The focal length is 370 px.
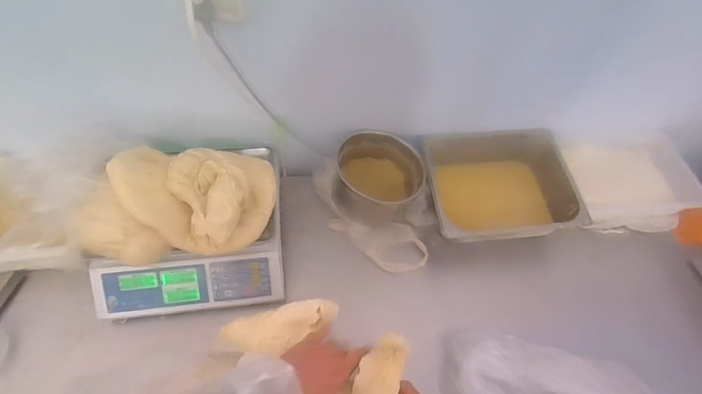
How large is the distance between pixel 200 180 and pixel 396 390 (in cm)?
46.5

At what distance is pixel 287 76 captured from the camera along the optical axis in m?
0.81

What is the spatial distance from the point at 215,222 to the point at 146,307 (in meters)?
0.25

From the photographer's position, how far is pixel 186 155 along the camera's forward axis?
0.65 m

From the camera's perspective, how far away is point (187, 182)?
2.103ft

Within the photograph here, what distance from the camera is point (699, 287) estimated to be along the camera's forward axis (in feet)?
2.70

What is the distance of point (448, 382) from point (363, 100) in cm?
65.4

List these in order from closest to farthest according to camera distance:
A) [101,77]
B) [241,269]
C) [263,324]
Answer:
[263,324]
[241,269]
[101,77]

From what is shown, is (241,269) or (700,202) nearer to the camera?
(241,269)

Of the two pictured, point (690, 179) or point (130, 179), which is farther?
point (690, 179)

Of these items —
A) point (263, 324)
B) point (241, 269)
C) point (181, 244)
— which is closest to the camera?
point (263, 324)

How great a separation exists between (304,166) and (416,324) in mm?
509

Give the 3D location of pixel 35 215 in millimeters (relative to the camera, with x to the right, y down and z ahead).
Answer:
(-550, 33, 666)

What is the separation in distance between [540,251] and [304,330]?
0.63 m

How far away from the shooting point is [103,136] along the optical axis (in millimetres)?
801

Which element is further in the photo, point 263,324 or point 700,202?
point 700,202

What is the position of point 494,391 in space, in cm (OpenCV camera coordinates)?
(25.1, 33.8, 62.6)

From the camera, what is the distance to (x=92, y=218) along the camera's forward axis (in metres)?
0.62

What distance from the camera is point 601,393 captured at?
606 millimetres

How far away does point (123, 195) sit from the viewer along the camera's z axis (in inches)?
23.30

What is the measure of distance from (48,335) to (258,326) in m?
0.47

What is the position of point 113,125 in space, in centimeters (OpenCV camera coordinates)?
(-50.5, -15.2, 81.0)

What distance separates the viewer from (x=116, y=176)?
0.61 metres
